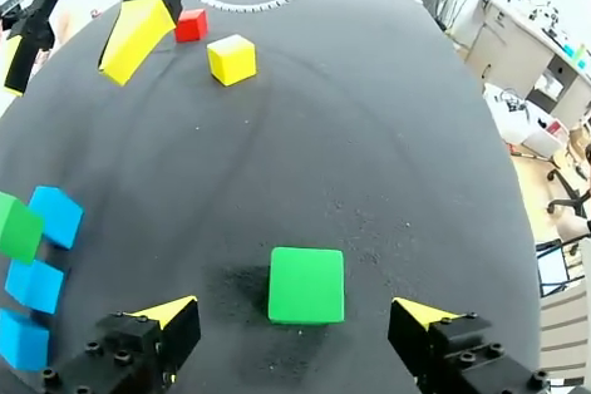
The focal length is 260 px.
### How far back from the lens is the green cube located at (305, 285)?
It's about 0.11 meters away.

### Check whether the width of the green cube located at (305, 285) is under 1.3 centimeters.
no

